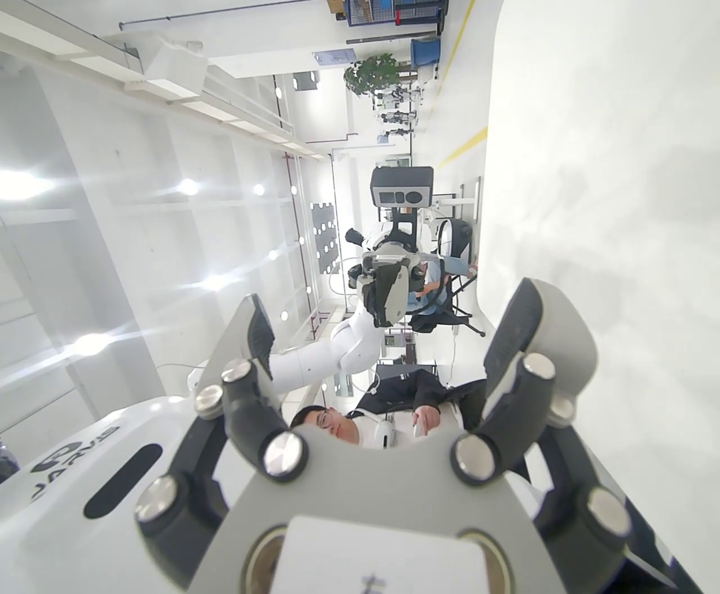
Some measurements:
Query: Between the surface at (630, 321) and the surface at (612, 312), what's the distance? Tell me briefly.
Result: Taking depth into account, the surface at (630, 321) and the surface at (612, 312) are 0.7 inches apart.
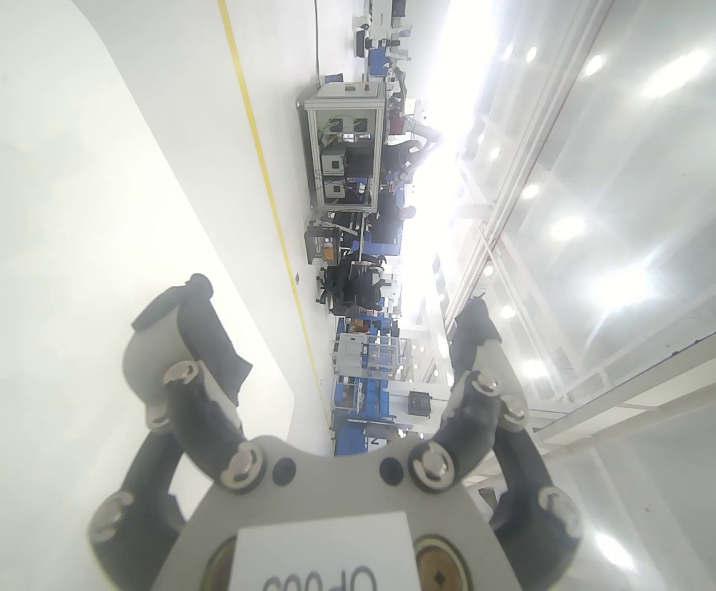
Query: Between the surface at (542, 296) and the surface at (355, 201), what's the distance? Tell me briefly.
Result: Taking depth into account, the surface at (542, 296) and the surface at (355, 201) are 170.8 inches apart.
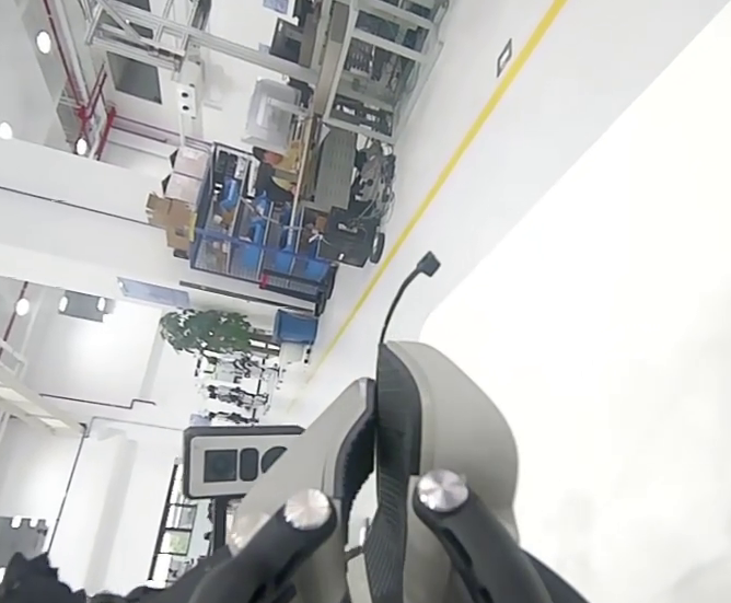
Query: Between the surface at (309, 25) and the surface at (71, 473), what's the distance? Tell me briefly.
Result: Taking depth into account, the surface at (309, 25) and the surface at (71, 473) are 238.5 inches apart.
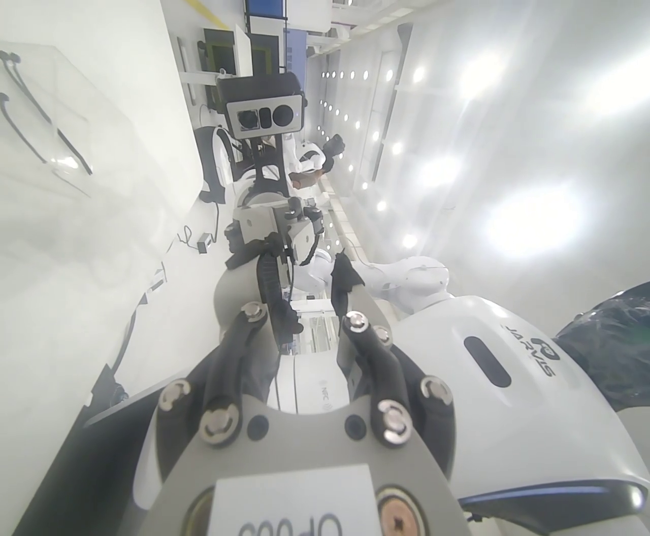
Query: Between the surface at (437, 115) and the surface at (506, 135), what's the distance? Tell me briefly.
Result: Taking depth into account, the surface at (437, 115) and the surface at (506, 135) are 53.0 inches apart.
